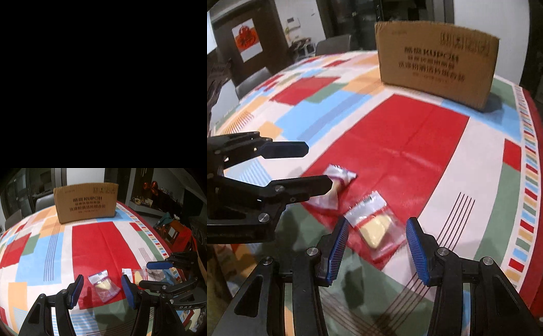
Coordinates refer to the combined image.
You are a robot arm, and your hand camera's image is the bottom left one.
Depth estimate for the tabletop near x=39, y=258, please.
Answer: I'd say 17.7 centimeters.
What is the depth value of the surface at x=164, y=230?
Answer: Maybe 42.4 centimeters.
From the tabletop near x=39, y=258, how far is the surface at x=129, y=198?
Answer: Straight line: 274.4 centimeters.
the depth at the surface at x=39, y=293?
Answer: The camera is 12.3 centimeters from the surface at x=39, y=293.
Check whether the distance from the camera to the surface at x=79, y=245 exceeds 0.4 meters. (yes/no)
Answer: No.
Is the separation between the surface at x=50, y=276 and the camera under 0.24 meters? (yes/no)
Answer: Yes.
